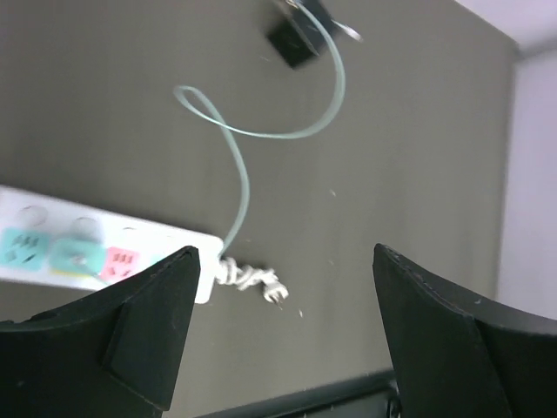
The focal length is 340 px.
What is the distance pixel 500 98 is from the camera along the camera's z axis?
2.506ft

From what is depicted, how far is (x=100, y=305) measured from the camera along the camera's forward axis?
0.083 m

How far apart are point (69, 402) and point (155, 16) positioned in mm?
418

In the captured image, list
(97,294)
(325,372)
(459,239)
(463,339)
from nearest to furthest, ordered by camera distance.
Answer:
1. (463,339)
2. (97,294)
3. (325,372)
4. (459,239)

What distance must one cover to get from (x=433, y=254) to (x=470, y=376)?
2.122 ft

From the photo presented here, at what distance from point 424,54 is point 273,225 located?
0.438m

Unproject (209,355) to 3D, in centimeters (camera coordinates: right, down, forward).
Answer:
(-9.4, 18.6, 43.1)

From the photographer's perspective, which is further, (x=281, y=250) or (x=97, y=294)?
(x=281, y=250)

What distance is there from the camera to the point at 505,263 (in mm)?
803

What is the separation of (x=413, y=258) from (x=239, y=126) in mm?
406

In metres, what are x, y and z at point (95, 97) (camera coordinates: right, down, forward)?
(-0.197, -0.118, 0.353)

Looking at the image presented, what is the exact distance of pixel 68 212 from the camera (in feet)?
1.049

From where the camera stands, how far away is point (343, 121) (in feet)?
1.732

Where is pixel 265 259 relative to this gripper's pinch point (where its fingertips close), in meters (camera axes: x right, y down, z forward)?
(-0.024, 0.049, 0.318)

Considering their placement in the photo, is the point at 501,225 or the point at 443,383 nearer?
the point at 443,383

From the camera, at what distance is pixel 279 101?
1.533 ft

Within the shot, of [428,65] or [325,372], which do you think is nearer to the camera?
[325,372]

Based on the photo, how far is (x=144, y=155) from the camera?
381 millimetres

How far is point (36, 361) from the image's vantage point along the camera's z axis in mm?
54

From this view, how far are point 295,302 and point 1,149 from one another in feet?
1.269

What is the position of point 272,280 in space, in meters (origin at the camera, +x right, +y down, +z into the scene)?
(-0.014, 0.095, 0.456)

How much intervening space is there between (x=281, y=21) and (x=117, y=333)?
17.03 inches

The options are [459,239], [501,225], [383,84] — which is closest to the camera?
[383,84]

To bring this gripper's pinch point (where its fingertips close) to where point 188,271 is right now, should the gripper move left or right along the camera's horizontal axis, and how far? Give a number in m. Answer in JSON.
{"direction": "left", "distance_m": 0.038}

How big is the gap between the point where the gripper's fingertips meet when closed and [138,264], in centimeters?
25.9

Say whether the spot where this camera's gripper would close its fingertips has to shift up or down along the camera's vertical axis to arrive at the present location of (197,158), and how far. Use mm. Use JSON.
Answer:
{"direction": "up", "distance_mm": 80}

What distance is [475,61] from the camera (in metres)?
0.706
